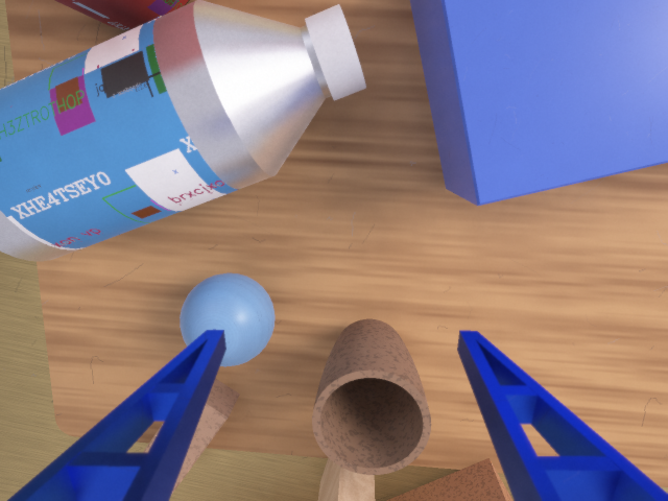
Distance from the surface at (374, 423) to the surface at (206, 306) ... 9 cm
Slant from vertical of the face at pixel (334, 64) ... 69 deg
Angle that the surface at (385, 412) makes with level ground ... 85 deg
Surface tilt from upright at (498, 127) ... 90 deg
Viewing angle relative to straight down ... 14 deg
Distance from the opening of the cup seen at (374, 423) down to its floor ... 6 cm
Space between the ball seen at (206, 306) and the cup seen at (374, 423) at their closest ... 3 cm
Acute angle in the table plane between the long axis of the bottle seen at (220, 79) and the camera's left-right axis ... 20 deg
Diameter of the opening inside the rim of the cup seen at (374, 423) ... 4 cm
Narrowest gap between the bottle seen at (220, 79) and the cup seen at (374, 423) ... 8 cm
